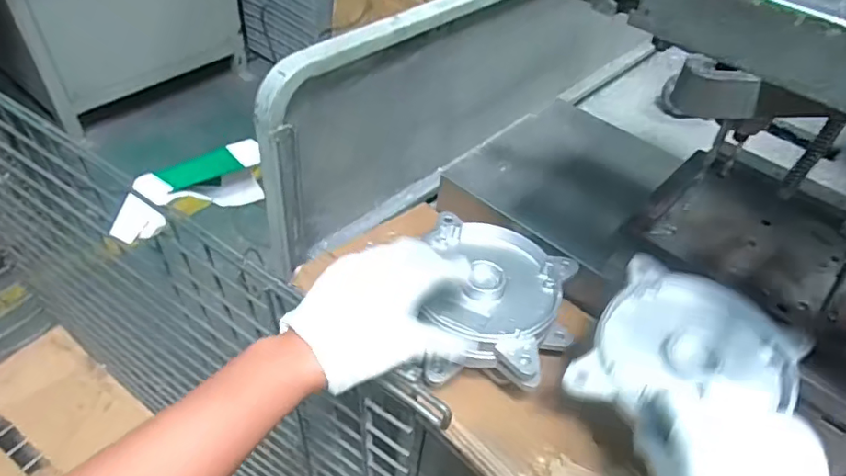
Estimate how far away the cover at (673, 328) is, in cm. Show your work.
Edges: (599, 318), (794, 408)
Real size ≈ 16.5 cm
Apparent size = sqrt((794 - 599)^2 + (408 - 318)^2) = 215 px
Focal length ≈ 570 px
Depth = focal length * real size / apparent size = 570 * 16.5 / 215 = 43.7 cm
